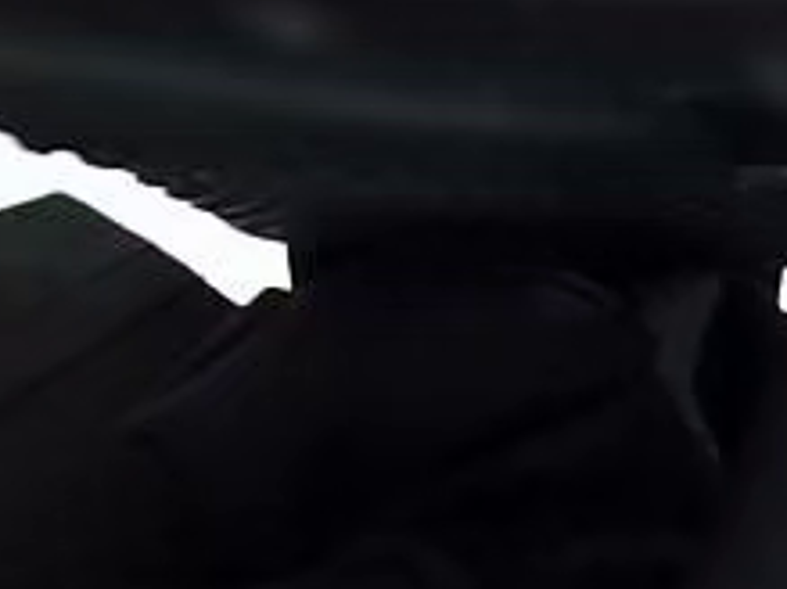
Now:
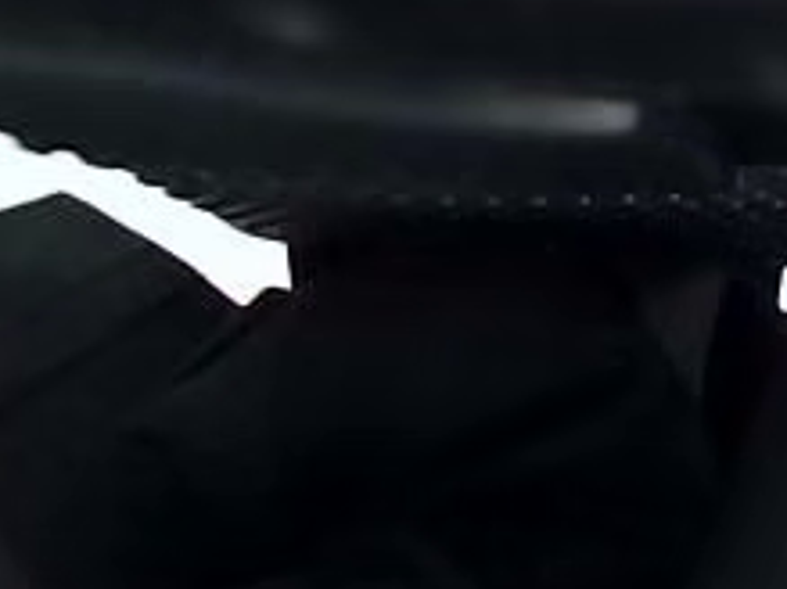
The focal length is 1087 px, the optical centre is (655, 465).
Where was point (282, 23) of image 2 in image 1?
on the gripper
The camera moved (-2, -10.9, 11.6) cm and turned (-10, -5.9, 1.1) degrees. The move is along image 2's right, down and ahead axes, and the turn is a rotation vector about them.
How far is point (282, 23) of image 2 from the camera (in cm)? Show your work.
Same point in image 1: it moves with the camera, so can't triangulate
Depth by eye ≈ 5.8 cm
